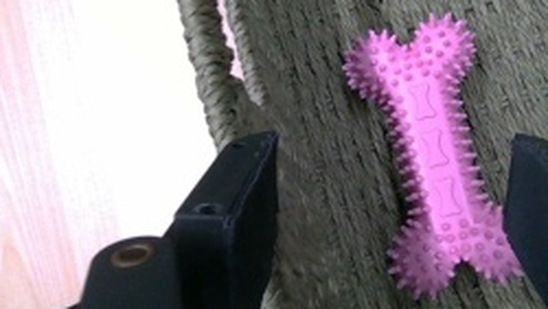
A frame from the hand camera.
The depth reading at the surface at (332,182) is 230 mm.
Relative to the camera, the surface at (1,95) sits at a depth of 298 mm.
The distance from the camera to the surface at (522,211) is 89 mm.
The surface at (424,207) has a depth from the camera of 189 mm.
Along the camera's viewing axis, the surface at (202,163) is 256 mm out.
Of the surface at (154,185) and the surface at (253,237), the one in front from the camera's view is the surface at (253,237).
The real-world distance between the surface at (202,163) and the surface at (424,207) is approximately 119 mm.
